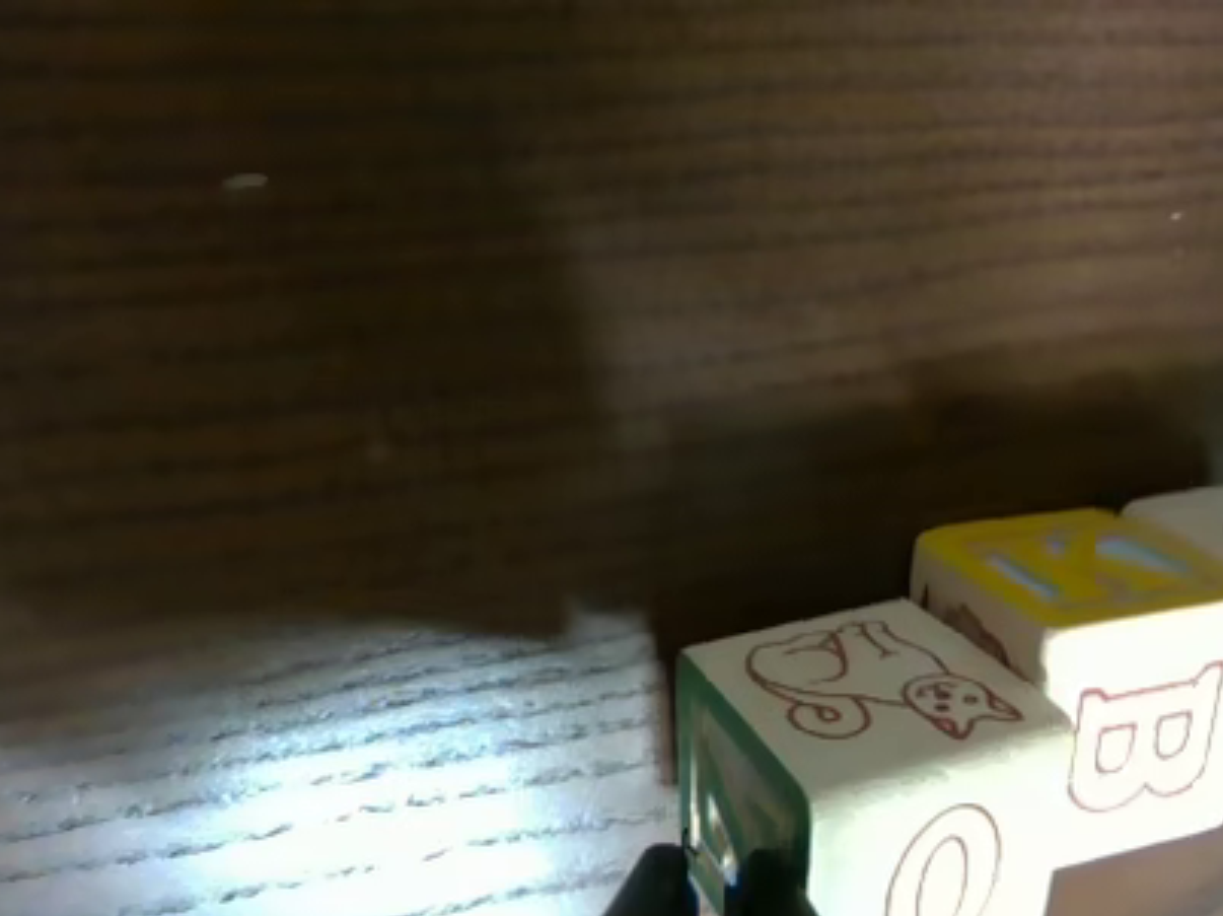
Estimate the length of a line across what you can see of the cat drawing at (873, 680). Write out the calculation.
Real span ≈ 2.2 cm
Edge pixels: (752, 680), (972, 680)
Span in pixels = 972 - 752 = 220 px
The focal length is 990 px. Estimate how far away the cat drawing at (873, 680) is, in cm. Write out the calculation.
Depth = focal length · real span / span in pixels = 990 · 2.2 / 220 = 9.9 cm
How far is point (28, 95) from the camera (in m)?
0.080
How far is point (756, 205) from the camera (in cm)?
10.5
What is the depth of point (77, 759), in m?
0.099
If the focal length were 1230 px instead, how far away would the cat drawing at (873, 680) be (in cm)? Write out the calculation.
Depth = focal length · real span / span in pixels = 1230 · 2.2 / 220 = 12.3 cm
